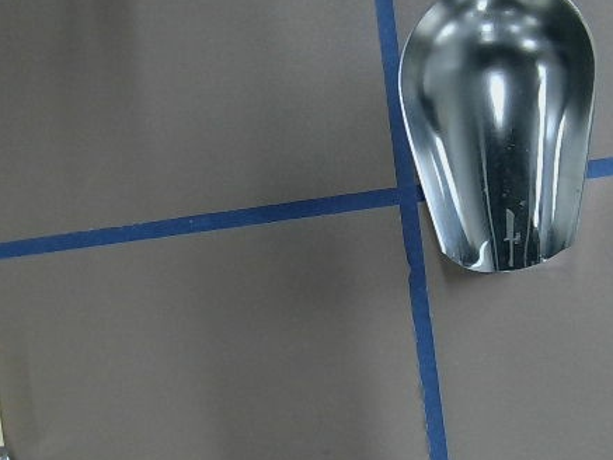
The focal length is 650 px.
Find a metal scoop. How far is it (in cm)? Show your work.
Position in the image: (495, 77)
Opposite edges: (401, 99), (592, 99)
Size in the image = 592 − 401 = 191 px
Physical size ≈ 9.4 cm
Depth = focal length × physical size ÷ size in the image = 650 × 9.4 ÷ 191 = 32.0 cm
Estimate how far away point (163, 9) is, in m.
0.386
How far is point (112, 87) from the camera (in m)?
0.388
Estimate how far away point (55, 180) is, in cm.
39.1
